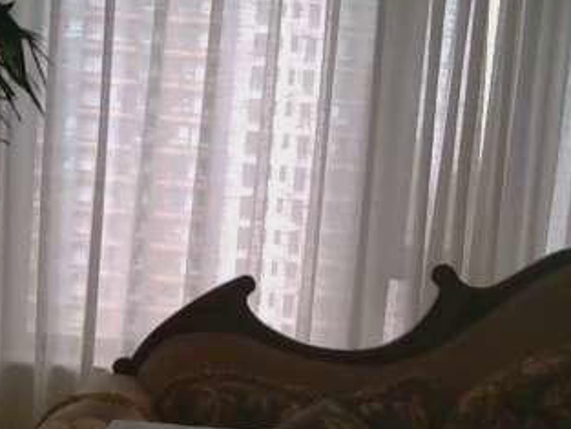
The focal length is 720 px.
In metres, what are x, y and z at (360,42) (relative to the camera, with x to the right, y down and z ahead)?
(0.251, -0.583, 2.597)

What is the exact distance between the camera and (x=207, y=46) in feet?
8.373

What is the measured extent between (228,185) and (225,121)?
21.9 cm

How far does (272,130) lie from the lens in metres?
2.562

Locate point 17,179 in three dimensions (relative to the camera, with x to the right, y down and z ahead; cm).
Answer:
(-94.2, -12.2, 249.9)

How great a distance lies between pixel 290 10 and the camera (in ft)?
8.467

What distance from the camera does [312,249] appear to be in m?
2.558

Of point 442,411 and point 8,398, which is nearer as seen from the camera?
point 442,411

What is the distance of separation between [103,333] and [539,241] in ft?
5.212

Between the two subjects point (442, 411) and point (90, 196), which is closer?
point (442, 411)

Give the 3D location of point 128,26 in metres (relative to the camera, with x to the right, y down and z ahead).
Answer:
(-0.543, -0.638, 2.534)

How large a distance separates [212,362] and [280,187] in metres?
0.864

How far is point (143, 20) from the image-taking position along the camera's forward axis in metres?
2.538

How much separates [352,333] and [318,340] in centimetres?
12.9

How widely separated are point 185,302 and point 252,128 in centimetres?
64.6

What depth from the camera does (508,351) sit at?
6.328 feet

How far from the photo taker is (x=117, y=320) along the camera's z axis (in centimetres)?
249.2

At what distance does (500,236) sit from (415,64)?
67.6cm

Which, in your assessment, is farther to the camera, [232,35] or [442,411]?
[232,35]

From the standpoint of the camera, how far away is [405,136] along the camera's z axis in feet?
8.560

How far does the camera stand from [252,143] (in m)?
2.551
